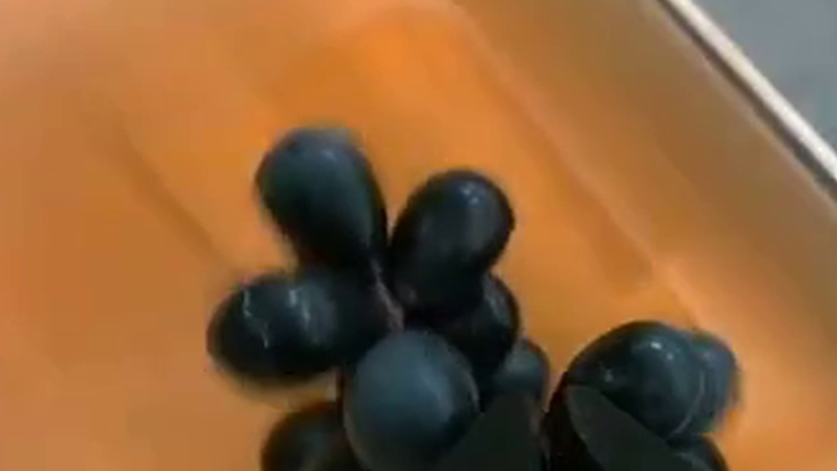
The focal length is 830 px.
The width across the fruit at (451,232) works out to 16 millimeters.
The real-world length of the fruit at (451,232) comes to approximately 23 millimeters.
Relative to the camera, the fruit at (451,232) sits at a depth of 121 millimeters.
